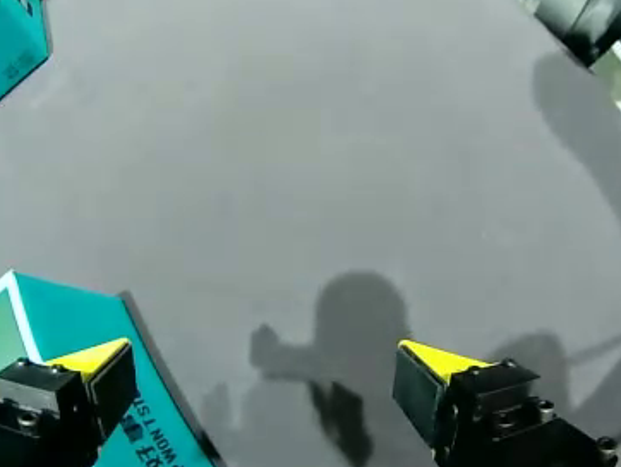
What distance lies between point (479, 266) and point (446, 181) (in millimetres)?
84

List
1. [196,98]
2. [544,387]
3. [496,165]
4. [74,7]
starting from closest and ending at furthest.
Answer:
[544,387] < [496,165] < [196,98] < [74,7]

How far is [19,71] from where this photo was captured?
37.0cm

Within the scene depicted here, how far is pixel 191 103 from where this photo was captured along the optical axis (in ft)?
1.149

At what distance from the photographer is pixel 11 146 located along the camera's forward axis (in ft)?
1.160

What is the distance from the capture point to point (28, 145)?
352 millimetres

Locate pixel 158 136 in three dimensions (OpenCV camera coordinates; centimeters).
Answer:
(-15.6, -10.0, 34.2)

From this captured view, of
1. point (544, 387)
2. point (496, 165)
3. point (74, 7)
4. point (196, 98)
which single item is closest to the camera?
point (544, 387)

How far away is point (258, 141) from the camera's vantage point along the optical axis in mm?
335

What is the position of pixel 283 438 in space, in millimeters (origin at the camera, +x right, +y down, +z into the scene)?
(-19, 170, 266)

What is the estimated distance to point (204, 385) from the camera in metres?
0.279

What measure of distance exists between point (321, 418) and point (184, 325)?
140mm

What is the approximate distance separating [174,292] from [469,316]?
25.7 cm

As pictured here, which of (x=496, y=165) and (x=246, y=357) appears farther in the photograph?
(x=496, y=165)

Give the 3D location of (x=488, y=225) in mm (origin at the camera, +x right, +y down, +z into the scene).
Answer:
(163, -6, 305)

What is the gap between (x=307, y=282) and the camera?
300 millimetres

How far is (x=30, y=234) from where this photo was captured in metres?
0.320

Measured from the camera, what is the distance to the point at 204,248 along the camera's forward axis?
31.0 centimetres

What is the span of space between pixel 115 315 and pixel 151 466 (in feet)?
0.449

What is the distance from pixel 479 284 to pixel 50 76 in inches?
22.99

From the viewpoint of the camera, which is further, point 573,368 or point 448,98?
point 448,98

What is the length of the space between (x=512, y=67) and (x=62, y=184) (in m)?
0.536

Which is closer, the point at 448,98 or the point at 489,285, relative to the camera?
the point at 489,285
